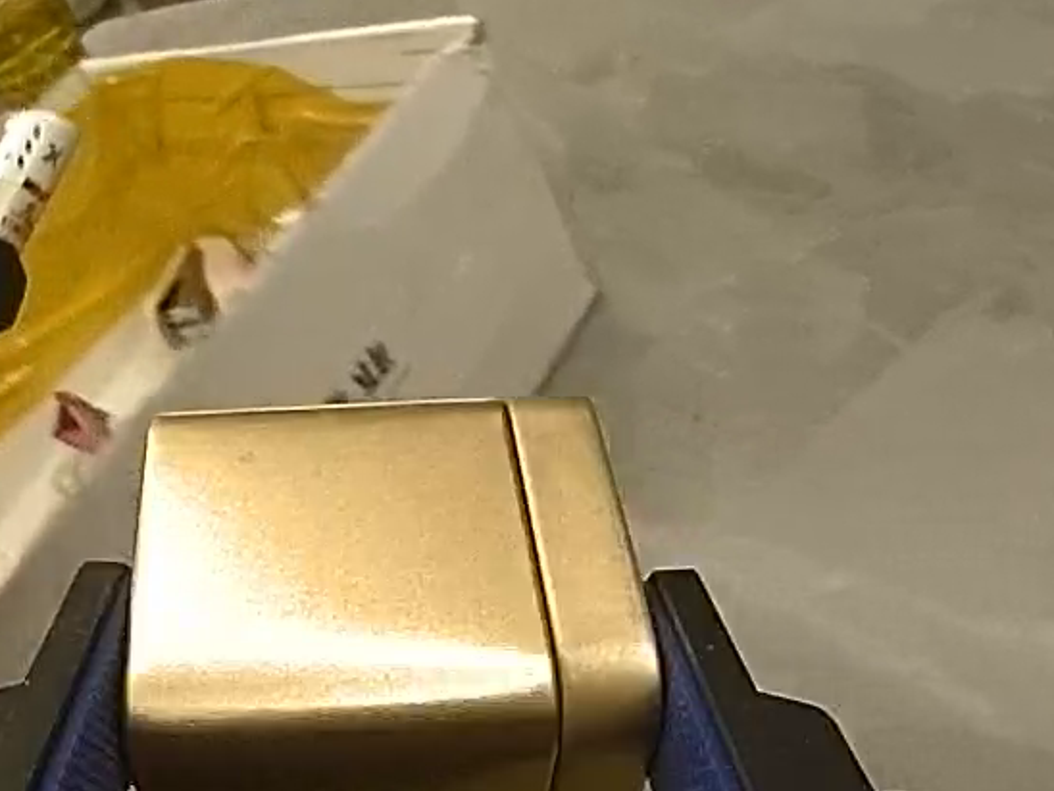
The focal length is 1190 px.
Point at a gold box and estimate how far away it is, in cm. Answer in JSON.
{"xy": [377, 649], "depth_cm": 10.7}
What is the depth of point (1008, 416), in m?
0.316
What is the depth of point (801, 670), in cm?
29.1
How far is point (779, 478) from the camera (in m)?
0.341
